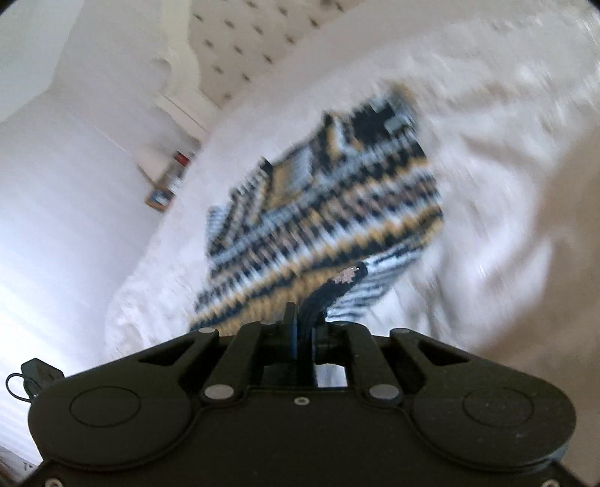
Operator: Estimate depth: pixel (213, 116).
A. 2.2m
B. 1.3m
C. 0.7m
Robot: B.
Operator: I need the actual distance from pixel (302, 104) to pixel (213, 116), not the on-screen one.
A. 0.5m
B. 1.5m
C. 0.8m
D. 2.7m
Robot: C.
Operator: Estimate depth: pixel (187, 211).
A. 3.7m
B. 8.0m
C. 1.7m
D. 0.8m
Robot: D.
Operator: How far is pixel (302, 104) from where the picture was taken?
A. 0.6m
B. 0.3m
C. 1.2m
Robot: A.
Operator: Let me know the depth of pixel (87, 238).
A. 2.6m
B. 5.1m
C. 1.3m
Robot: C.
